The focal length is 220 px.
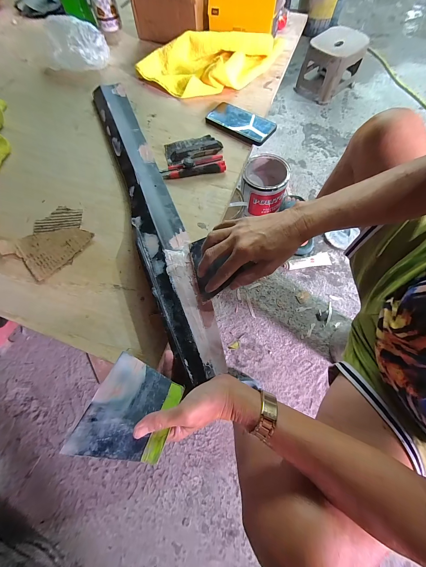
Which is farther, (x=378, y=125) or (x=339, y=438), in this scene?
(x=378, y=125)

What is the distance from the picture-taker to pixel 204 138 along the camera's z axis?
0.51m

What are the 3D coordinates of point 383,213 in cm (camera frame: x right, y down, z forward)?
(22.9, -9.4, 29.0)

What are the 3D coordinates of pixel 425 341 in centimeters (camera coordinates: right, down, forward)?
(29.6, 8.2, 30.2)

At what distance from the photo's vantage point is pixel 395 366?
1.046 ft

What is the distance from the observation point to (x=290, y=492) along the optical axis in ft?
0.82

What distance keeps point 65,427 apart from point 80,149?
813 millimetres

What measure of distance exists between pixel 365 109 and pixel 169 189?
130.0 centimetres

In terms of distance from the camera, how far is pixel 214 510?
0.58m

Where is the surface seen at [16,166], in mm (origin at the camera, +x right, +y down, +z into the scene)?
(-460, -274, 506)

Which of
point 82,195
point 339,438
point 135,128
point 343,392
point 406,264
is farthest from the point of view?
point 135,128

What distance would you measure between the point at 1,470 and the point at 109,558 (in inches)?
15.95

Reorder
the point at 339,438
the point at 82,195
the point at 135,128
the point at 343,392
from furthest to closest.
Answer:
the point at 135,128, the point at 82,195, the point at 343,392, the point at 339,438

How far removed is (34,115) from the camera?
0.57 meters

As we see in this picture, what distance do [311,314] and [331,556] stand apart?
2.020 feet

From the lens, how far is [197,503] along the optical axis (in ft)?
1.96

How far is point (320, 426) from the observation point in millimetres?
262

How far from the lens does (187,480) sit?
2.023 ft

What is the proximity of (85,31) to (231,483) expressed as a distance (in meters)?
1.33

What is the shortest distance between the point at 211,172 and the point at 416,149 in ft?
1.22

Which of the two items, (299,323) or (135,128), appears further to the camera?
(299,323)

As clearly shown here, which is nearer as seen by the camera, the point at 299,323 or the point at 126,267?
the point at 126,267

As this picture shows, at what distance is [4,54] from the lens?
2.280 feet
